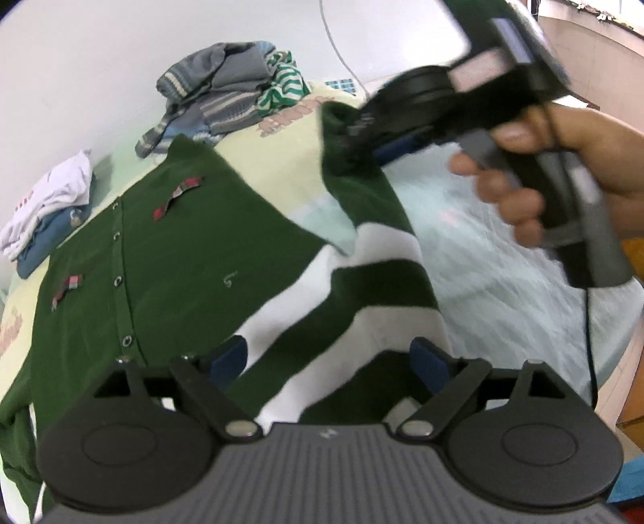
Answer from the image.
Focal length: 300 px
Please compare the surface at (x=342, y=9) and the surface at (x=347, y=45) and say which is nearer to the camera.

surface at (x=342, y=9)

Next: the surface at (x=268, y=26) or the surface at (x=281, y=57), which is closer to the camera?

surface at (x=281, y=57)

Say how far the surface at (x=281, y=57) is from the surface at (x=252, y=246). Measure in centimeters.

39.8

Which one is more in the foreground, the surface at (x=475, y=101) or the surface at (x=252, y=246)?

surface at (x=475, y=101)

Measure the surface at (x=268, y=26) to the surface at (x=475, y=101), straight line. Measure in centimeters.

68.3

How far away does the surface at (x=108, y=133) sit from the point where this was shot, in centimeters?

48.8

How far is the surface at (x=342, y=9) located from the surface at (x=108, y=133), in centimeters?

66.4

